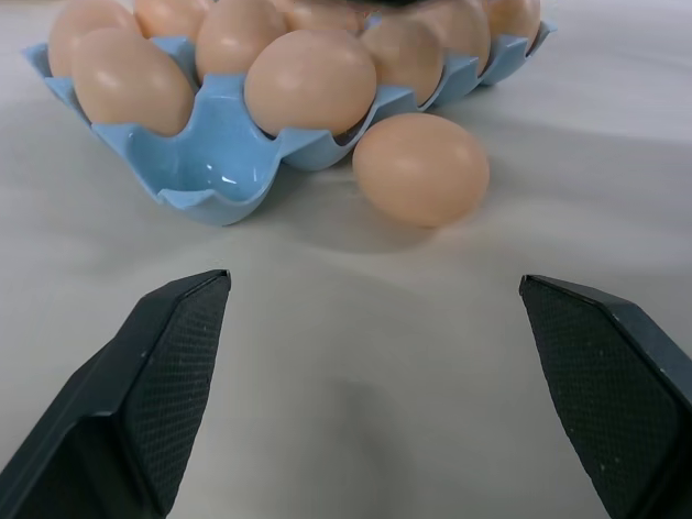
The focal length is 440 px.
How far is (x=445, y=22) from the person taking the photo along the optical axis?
0.656ft

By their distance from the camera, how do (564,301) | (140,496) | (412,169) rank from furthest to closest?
(412,169), (564,301), (140,496)

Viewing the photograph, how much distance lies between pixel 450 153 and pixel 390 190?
24mm

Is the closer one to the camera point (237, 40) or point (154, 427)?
point (154, 427)

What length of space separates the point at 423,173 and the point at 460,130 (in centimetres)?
2.3

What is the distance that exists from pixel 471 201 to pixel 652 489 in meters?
0.103

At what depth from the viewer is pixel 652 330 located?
0.228 feet

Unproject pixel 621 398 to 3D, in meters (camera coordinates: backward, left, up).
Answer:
(-0.068, -0.043, -0.022)

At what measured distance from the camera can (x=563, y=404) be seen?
8.3cm

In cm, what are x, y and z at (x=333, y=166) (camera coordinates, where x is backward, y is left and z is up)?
(-19.1, 0.5, 4.1)

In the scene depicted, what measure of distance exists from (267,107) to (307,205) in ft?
0.131

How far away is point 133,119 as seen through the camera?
157 mm

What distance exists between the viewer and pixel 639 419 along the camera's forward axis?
64mm

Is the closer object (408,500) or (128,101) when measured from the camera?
(408,500)

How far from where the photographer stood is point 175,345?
70 mm

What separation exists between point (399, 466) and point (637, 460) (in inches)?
2.09

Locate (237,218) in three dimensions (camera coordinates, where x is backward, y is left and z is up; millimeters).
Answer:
(-157, 39, 15)

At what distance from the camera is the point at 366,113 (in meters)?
0.166

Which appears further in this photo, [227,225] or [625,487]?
[227,225]

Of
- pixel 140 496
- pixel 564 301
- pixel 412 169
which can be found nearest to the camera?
pixel 140 496

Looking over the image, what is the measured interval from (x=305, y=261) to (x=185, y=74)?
0.099 m

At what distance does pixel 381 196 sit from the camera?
15.6 cm

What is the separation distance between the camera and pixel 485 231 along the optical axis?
0.163 meters
